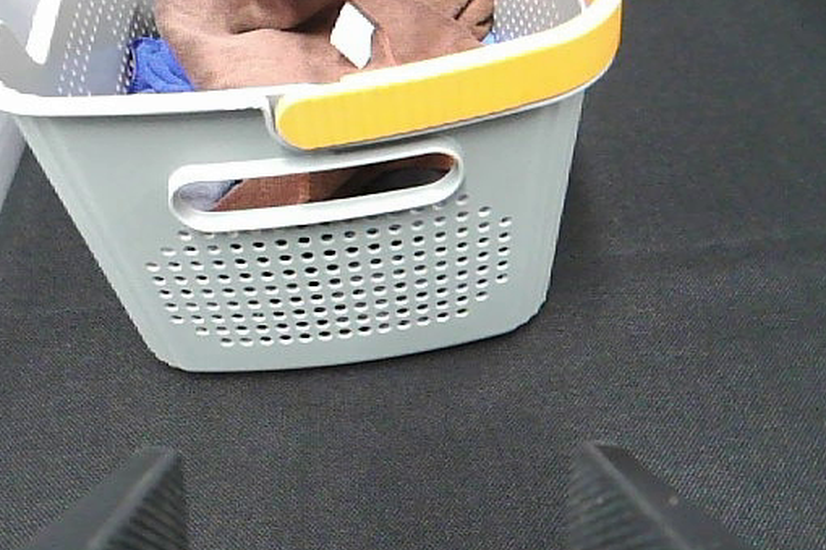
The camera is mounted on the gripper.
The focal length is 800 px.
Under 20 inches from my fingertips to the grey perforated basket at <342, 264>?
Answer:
yes
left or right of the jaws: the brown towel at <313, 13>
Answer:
left
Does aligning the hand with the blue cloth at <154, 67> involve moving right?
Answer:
no
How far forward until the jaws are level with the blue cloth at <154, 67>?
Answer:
around 42.3 centimeters
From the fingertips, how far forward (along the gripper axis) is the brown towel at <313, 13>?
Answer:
around 44.1 centimeters
